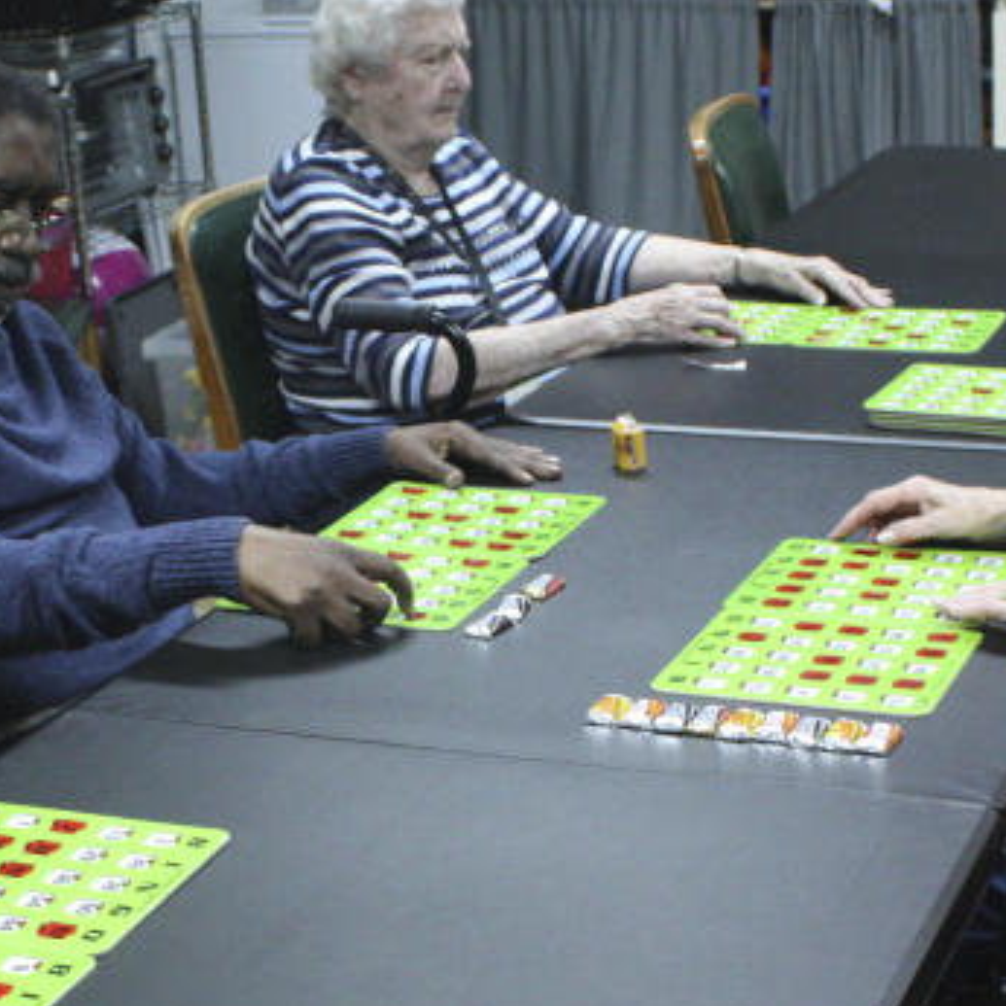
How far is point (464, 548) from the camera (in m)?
2.605
